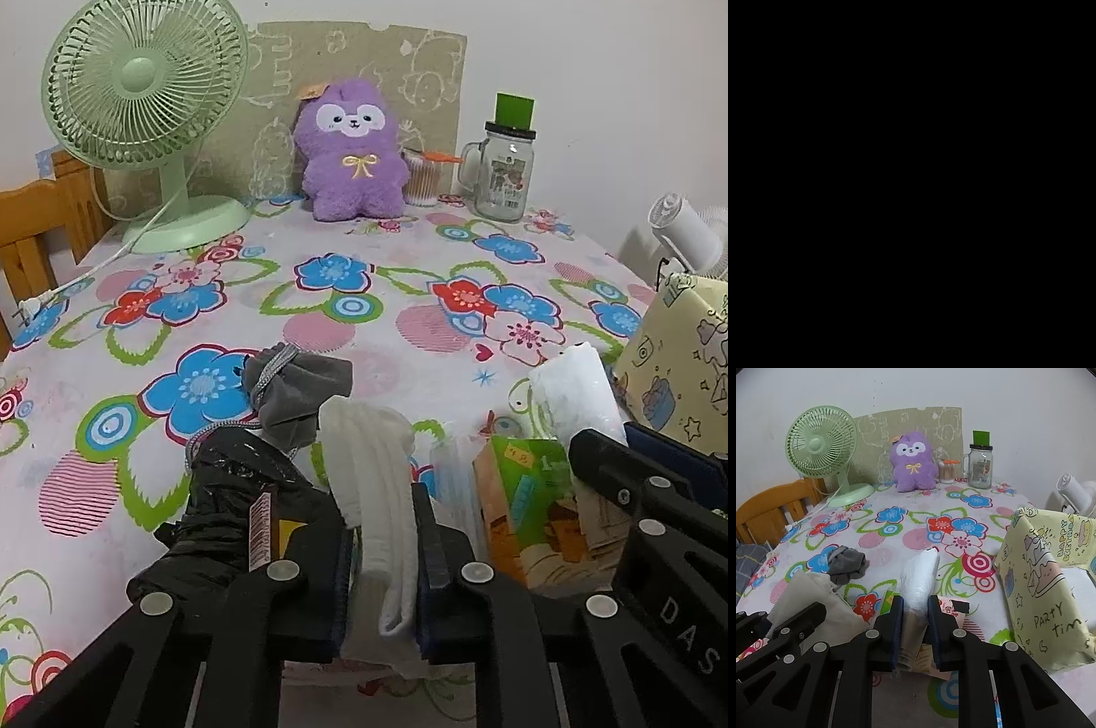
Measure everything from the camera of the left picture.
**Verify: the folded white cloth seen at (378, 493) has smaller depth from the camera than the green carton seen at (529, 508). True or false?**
true

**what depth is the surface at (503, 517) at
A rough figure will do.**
around 15 centimetres

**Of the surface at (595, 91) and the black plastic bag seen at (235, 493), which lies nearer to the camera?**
the black plastic bag seen at (235, 493)

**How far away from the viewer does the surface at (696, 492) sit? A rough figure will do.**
around 10 centimetres

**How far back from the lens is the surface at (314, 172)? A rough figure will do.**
around 48 centimetres

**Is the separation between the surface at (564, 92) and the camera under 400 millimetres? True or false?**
false

